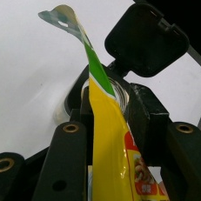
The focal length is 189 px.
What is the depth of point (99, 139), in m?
0.079
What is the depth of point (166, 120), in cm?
7.9
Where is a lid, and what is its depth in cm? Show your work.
Pixel: (147, 40)
Edges: (119, 21), (171, 64)
Size in pixels = √((171 − 119)² + (64 − 21)²) = 67 px
Real size ≈ 7.2 cm
Distance = focal length × real size / size in pixels = 189 × 7.2 / 67 = 20.3 cm
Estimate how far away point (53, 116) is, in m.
0.269
